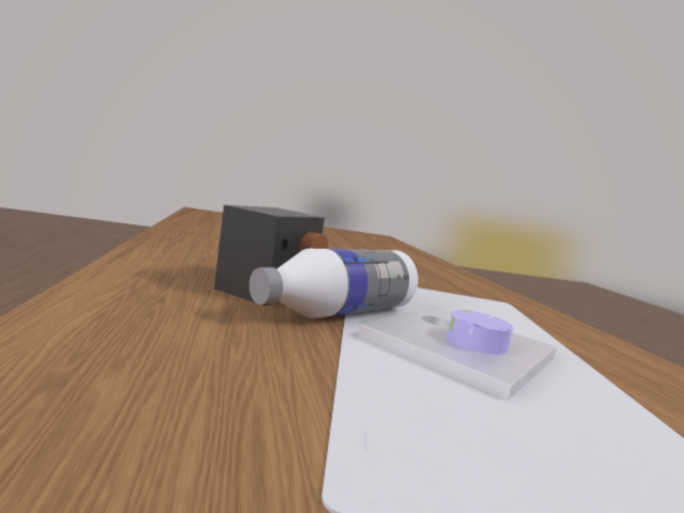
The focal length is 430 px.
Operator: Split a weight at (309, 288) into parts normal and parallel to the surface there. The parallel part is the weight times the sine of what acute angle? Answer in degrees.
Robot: 84
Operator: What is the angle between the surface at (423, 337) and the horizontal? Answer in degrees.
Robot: 0
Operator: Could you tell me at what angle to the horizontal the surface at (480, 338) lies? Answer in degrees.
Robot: 90
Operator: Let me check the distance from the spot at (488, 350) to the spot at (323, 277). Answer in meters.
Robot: 0.146
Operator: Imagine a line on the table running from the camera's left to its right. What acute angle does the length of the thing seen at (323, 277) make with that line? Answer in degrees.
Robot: 44
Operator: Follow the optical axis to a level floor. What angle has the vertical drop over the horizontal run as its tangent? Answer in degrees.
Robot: 9
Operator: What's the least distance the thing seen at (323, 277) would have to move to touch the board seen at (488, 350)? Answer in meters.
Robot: 0.016
